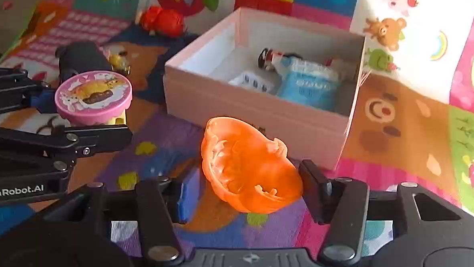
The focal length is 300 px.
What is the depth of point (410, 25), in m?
0.421
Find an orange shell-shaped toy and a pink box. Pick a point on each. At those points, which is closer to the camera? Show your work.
Orange shell-shaped toy: pixel (248, 168), depth ≈ 12.8 cm
Pink box: pixel (199, 92), depth ≈ 30.4 cm
Comparison: 12.8 < 30.4
Answer: orange shell-shaped toy
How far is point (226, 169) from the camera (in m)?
0.129
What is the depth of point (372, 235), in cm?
22.5
